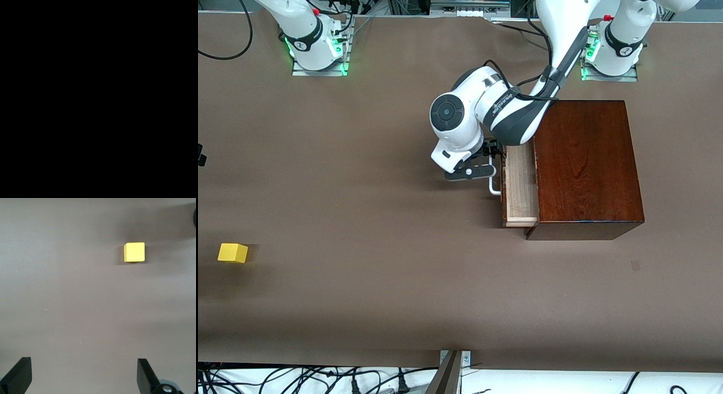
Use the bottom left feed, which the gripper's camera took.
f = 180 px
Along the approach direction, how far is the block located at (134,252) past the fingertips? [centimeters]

33.8 centimeters

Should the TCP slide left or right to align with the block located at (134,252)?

Right

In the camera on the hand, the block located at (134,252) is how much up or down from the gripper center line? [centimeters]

Up by 14.3 centimeters

